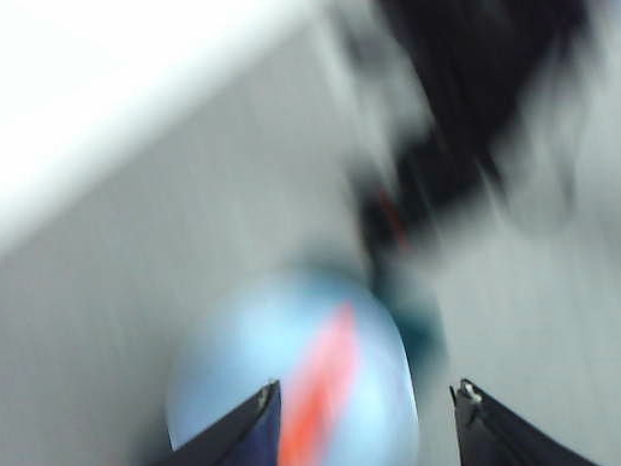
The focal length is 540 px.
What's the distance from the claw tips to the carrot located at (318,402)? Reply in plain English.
roughly 34.7 cm
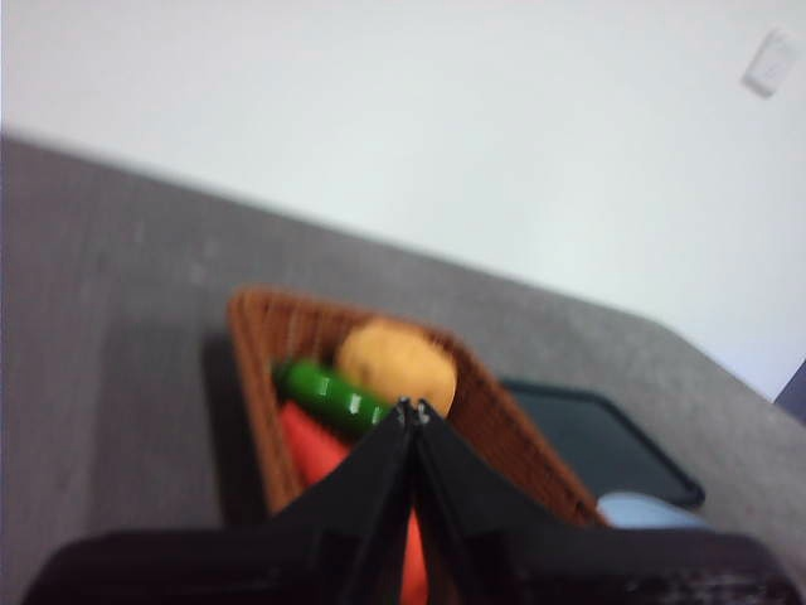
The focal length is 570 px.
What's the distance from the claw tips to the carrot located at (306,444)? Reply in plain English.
roughly 20.6 cm
